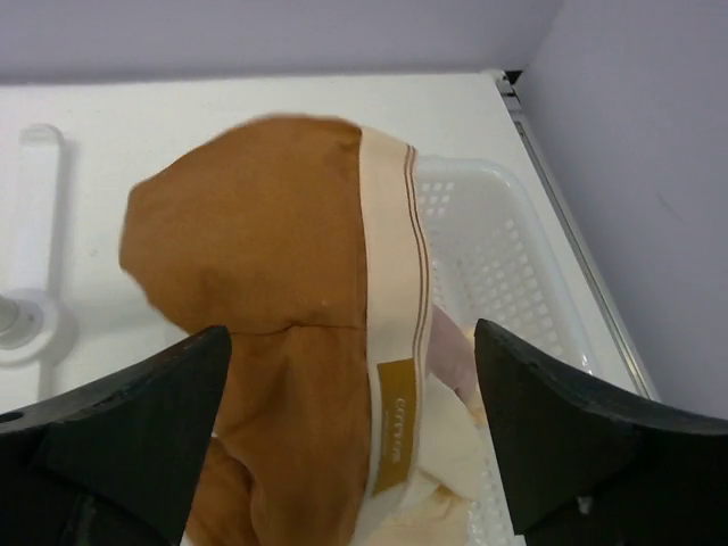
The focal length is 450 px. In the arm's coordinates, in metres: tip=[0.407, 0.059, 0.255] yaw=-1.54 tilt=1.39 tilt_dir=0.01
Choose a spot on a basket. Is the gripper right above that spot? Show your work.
Basket: at (501, 228)
Spot straight below the gripper: (319, 444)
Gap right in the image ≈ 0.134 m
Gap up in the image ≈ 0.153 m
Image right, in the arm's axes = (cos(yaw), sin(yaw)) = (cos(-1.54), sin(-1.54)) = (0.031, -1.000)
Image up, in the arm's axes = (-sin(yaw), cos(yaw)) = (1.000, 0.031)
Move = gap right × image right + gap up × image up = 0.134 × (0.031, -1.000) + 0.153 × (1.000, 0.031) = (0.157, -0.129) m
New position = tip + move = (0.407, 0.059) + (0.157, -0.129) = (0.564, -0.070) m
Length of the move = √(0.157² + (-0.129)²) = 0.203 m
Lined up (within 0.02 m)? 0.203 ≥ 0.02, so no
